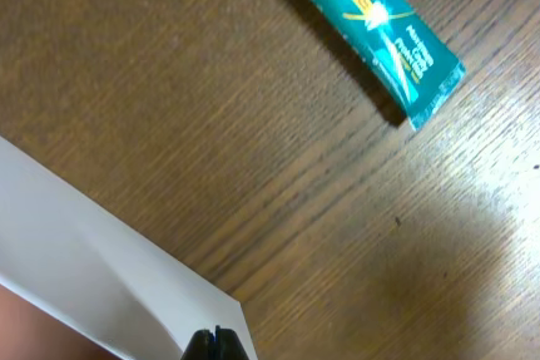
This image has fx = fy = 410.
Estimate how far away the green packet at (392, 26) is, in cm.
15.1
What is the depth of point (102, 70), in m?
0.165
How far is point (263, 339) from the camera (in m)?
0.195
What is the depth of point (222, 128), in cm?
17.4
